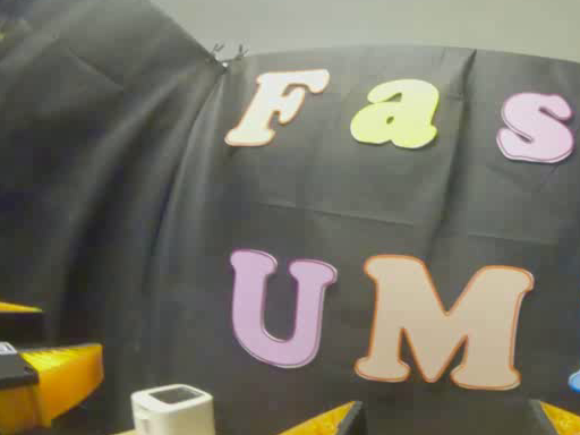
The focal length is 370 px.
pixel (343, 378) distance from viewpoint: 74.8 cm
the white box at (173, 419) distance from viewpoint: 69.7 cm
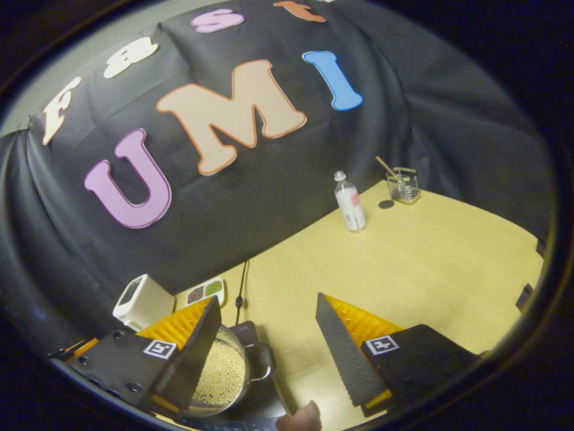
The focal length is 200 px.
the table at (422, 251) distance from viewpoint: 35.7 cm
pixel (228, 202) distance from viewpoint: 54.4 cm
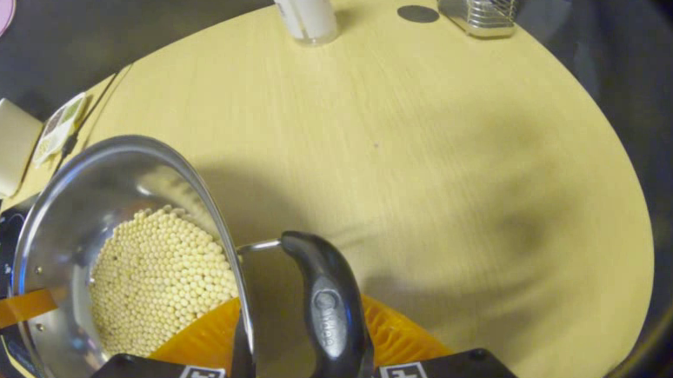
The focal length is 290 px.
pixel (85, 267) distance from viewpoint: 17.8 cm
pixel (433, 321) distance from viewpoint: 16.4 cm
